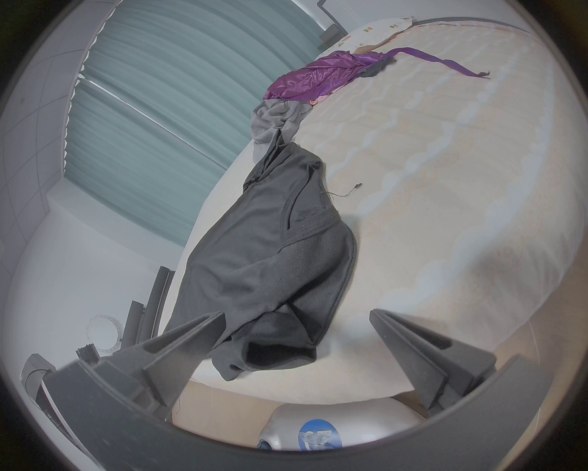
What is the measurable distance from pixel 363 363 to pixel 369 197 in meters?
0.13

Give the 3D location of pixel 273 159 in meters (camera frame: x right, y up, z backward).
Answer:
(-0.046, 0.170, -0.333)

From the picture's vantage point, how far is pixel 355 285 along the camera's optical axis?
105 mm

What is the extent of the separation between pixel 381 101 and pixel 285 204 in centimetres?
21.8

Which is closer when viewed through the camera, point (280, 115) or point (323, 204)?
point (323, 204)

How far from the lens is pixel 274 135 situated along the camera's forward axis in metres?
0.32

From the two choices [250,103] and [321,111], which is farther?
[250,103]

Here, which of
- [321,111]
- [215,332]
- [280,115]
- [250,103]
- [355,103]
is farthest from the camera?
[250,103]

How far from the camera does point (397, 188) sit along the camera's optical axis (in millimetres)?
110

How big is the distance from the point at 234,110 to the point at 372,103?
1571mm

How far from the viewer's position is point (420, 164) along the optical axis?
0.335 feet

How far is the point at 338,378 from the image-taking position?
0.269 feet

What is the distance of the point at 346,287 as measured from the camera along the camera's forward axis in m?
0.11

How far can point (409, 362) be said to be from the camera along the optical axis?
47 mm

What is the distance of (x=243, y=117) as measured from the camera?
1.28 metres

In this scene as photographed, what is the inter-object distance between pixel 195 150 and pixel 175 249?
5.816 ft

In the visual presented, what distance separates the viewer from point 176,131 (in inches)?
47.78

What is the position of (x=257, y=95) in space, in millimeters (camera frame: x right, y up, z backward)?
(-337, 1288, -1155)

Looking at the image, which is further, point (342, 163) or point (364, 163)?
point (342, 163)

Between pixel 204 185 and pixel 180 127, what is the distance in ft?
2.38

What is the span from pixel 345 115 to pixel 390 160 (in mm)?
171

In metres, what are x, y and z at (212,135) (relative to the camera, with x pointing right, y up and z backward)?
(-0.823, 1.015, -1.338)

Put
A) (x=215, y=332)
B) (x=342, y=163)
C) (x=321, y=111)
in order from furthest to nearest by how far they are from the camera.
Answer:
(x=321, y=111) → (x=342, y=163) → (x=215, y=332)
